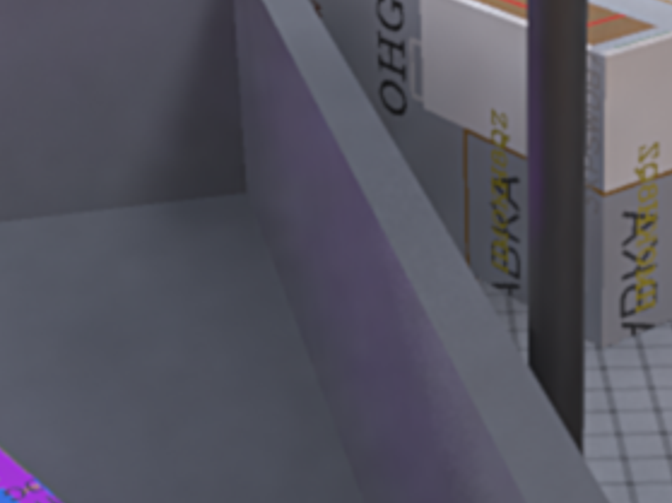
In this photo, of the point at (x=569, y=405) and the point at (x=311, y=61), the one closer to the camera is the point at (x=569, y=405).
Seen from the camera, the box at (x=663, y=99) lies at a depth of 407 mm.
A string stretched from the point at (x=10, y=80) to the box at (x=663, y=99) would measure 171 mm.
The z-distance from the camera to the point at (x=487, y=369) is 266 mm.
